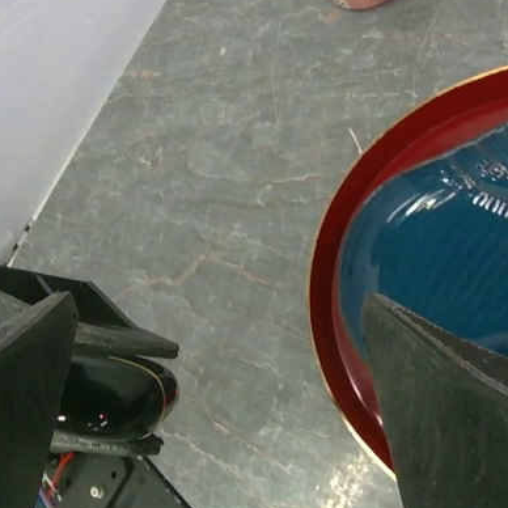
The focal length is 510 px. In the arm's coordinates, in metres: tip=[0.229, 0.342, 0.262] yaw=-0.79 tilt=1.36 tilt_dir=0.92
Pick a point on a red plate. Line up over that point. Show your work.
Red plate: pixel (481, 102)
Where the gripper would land: (425, 402)
Error right in the picture: about 0.080 m
Error up in the picture: about 0.203 m
Picture right, in the arm's axes = (cos(yaw), sin(yaw)) = (cos(-0.79), sin(-0.79)) = (0.704, -0.710)
Picture up, in the arm's axes = (-sin(yaw), cos(yaw)) = (0.710, 0.704)
Move = error right * picture right + error up * picture up = 0.080 * (0.704, -0.710) + 0.203 * (0.710, 0.704) = (0.200, 0.086) m
Goal = tip + move = (0.229, 0.342) + (0.200, 0.086) = (0.429, 0.428) m
Distance to move = sqrt(0.200^2 + 0.086^2) = 0.218 m
Lined up before the move (within 0.02 m)? 0.218 >= 0.02, so no
